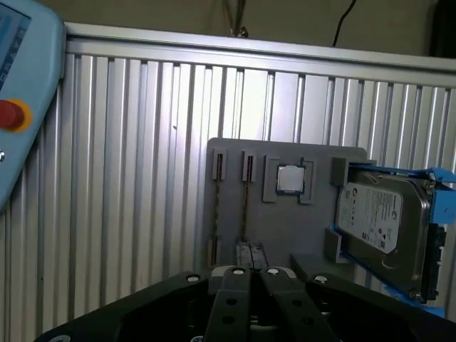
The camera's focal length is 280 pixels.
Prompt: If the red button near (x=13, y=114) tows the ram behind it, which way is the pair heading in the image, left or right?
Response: left

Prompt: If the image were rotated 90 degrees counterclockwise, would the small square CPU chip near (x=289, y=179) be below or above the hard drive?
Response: below

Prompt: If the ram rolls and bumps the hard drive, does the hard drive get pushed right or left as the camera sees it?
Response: right

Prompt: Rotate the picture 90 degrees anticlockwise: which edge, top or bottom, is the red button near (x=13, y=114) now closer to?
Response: bottom

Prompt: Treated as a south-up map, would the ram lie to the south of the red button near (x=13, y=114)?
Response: no

